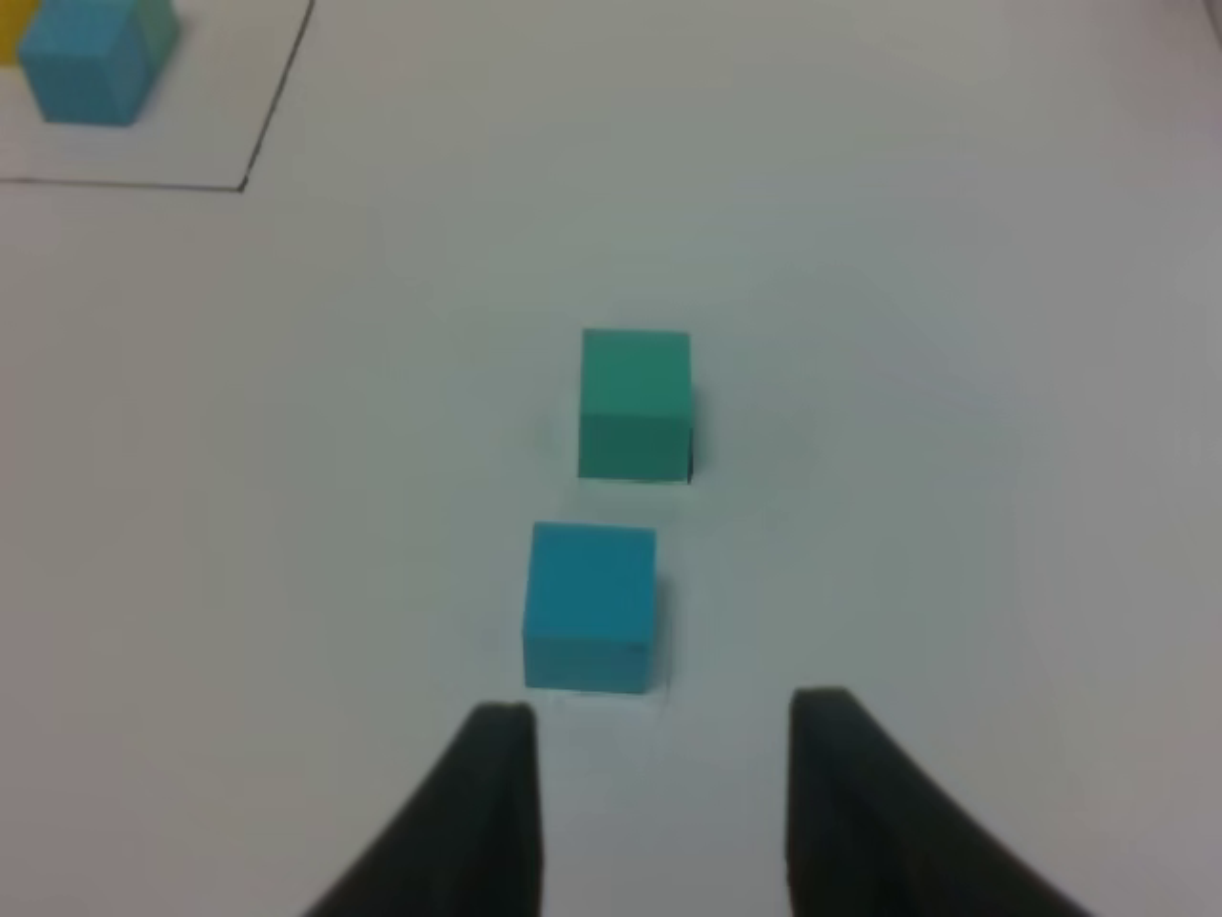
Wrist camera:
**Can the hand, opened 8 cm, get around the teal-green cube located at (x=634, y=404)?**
yes

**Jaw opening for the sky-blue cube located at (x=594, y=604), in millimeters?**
41 mm

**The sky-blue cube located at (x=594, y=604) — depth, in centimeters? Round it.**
36 cm

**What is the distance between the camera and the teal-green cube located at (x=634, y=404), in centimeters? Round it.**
41 cm

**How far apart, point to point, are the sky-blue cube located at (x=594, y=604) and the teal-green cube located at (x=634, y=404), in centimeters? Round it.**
8 cm

